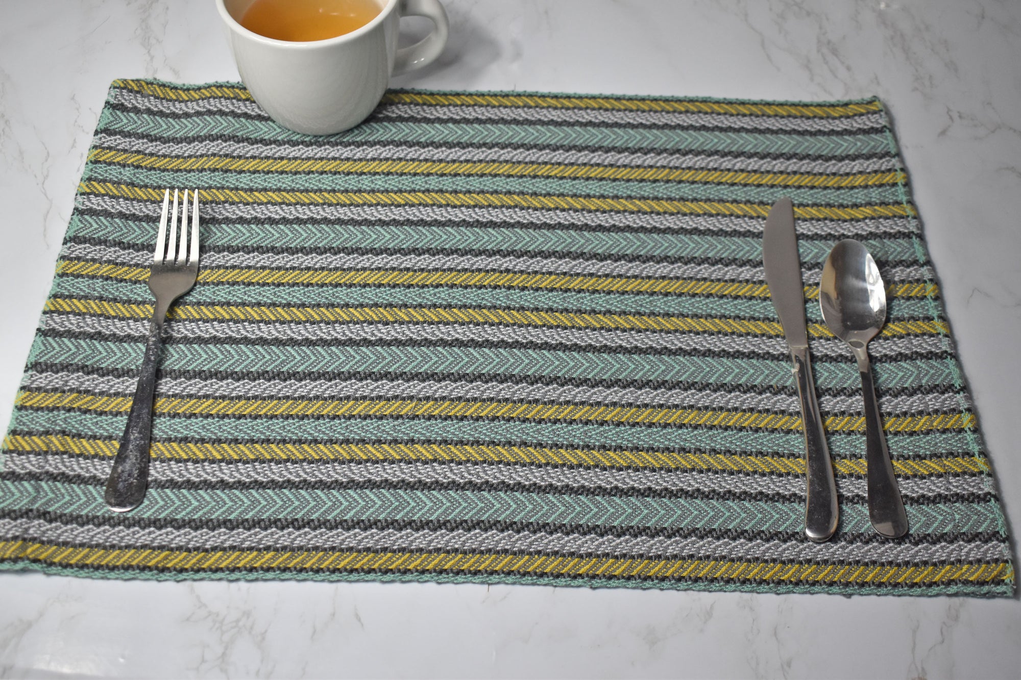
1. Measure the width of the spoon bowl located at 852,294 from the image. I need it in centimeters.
3.6 centimeters
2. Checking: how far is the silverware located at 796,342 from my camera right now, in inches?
The depth is 20.5 inches.
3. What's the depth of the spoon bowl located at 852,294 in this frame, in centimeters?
It's 53.6 centimeters away.
